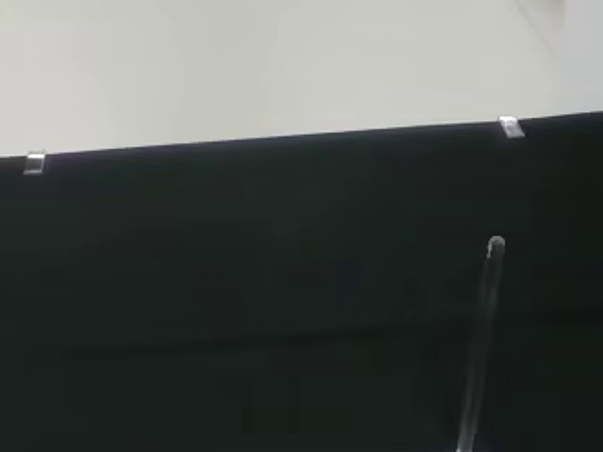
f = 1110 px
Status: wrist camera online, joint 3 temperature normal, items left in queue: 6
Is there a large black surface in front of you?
Yes, a large black surface fills most of the view.
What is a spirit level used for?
A spirit level is used to check whether a surface is perfectly horizontal or vertical.
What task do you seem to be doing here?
The task isn't clear from this photo, but it may involve the thin, clear, rod-like object in front of the dark surface.
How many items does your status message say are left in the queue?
The status message says 6 items are left in the queue.
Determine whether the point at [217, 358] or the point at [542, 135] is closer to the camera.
the point at [217, 358]
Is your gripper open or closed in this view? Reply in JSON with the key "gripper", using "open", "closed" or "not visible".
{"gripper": "not visible"}
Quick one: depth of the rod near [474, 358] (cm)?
~59.5 centimetres
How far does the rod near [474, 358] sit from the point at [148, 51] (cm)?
~270.2 centimetres
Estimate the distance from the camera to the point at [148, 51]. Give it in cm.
~318.1 centimetres
